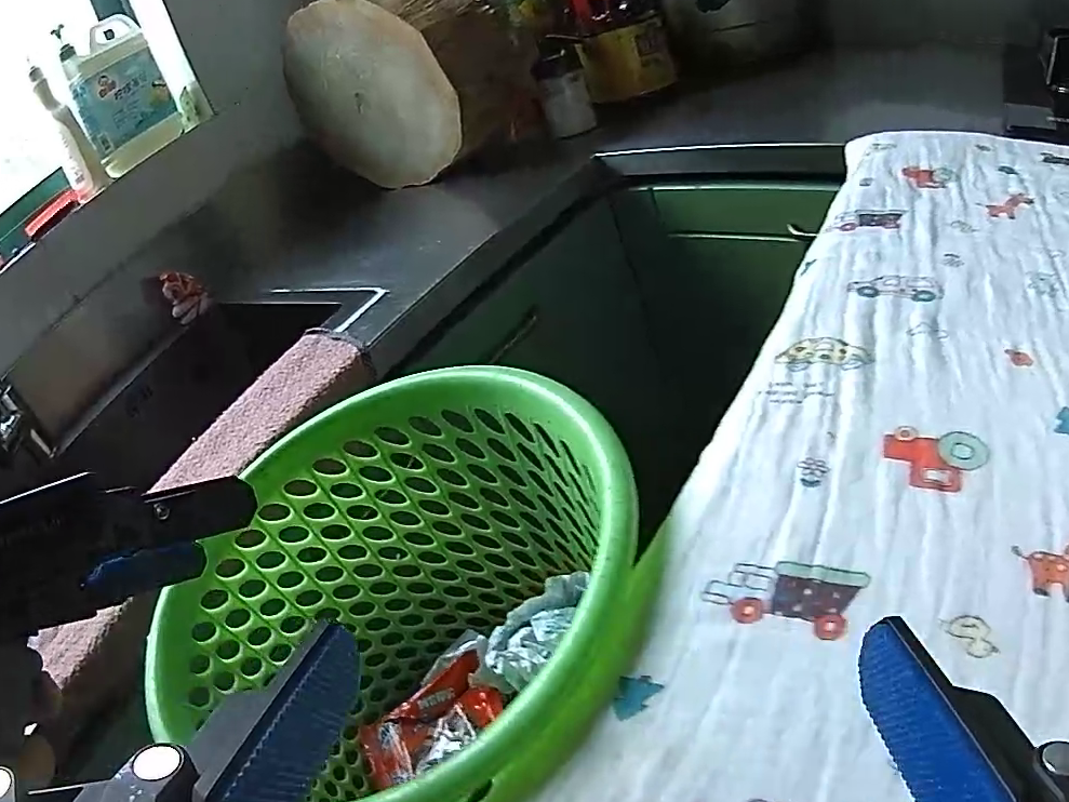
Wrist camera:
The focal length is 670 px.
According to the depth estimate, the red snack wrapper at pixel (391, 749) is 0.375 m from the camera.
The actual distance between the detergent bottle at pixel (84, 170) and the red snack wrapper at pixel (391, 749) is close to 0.852 m.
